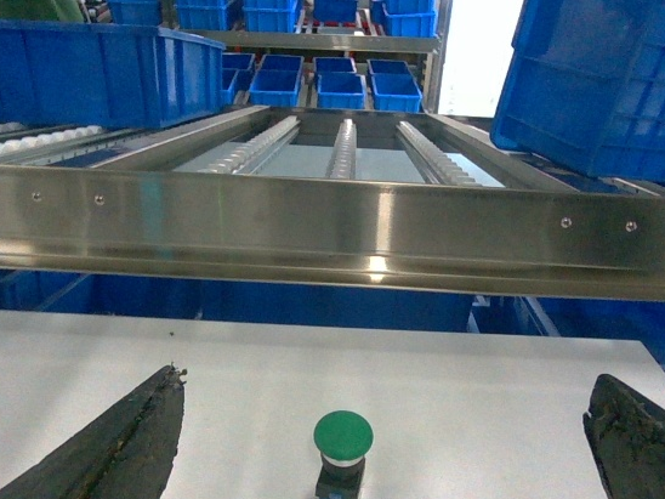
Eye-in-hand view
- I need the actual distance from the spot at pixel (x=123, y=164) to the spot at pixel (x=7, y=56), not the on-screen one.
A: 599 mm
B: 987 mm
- A
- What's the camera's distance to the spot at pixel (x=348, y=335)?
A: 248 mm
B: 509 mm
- B
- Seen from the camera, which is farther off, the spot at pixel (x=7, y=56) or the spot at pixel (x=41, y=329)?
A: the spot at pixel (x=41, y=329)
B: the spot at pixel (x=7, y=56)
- B
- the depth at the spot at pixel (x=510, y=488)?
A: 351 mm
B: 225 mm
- A
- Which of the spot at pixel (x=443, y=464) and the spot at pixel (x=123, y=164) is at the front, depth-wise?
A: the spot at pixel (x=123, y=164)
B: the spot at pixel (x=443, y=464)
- B
